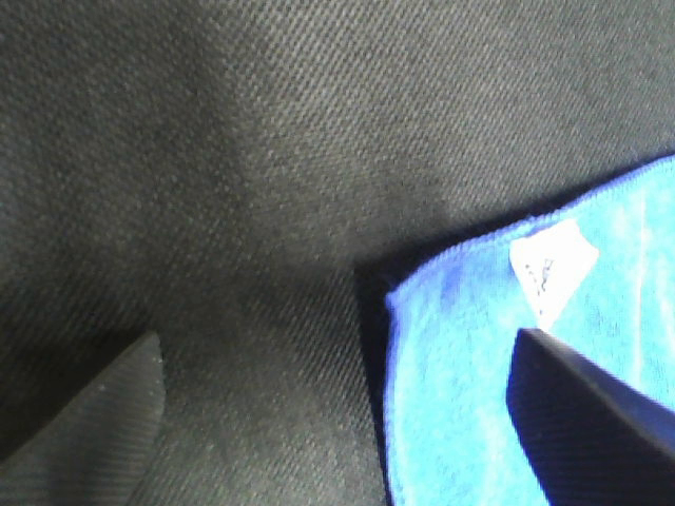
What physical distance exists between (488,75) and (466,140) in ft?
0.066

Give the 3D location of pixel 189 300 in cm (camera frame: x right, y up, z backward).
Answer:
(-3.5, -1.7, -12.3)

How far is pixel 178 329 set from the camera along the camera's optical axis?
123 millimetres

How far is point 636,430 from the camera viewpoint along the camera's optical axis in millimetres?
77

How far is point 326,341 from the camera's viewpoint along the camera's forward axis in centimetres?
13.8

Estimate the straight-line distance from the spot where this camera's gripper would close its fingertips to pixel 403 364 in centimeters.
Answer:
3.4

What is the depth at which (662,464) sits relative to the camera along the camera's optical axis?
0.224ft

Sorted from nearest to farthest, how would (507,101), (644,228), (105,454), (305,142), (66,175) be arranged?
(105,454) < (66,175) < (305,142) < (507,101) < (644,228)

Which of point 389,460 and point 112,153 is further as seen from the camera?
point 389,460

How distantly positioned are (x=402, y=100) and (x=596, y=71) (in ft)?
0.240

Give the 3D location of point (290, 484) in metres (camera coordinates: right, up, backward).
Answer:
(-0.012, -0.067, -0.138)

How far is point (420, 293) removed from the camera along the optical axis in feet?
0.484

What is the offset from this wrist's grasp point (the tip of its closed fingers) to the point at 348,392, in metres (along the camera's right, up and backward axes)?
(0.004, -0.013, -0.022)

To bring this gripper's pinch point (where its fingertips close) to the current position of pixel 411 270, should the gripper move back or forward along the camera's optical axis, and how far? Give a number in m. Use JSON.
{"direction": "forward", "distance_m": 0.026}

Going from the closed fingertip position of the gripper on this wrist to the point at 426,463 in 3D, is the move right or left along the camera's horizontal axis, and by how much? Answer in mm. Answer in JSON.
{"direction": "right", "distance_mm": 27}

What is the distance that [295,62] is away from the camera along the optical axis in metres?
0.129

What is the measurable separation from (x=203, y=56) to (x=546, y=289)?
12.2 cm

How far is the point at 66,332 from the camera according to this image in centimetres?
11.4

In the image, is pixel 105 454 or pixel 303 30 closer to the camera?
pixel 105 454

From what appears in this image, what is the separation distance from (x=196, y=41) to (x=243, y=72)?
12 mm

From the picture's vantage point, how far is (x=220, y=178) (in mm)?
124

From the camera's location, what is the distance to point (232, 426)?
0.130 meters

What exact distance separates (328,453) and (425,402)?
3.2cm

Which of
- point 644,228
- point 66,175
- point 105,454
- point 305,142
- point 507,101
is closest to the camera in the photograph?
point 105,454

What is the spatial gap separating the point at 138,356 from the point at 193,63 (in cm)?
6.5

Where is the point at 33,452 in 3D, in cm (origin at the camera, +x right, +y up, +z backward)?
(-4.0, -3.0, -7.0)

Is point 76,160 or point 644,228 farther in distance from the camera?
point 644,228
